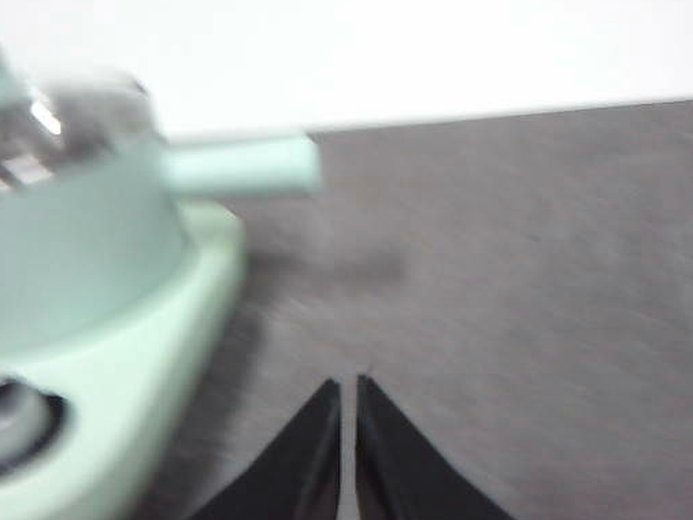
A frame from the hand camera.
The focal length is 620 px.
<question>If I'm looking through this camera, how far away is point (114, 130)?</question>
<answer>297 mm</answer>
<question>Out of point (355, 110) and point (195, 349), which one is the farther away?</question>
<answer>point (355, 110)</answer>
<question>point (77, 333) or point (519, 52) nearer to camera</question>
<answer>point (77, 333)</answer>
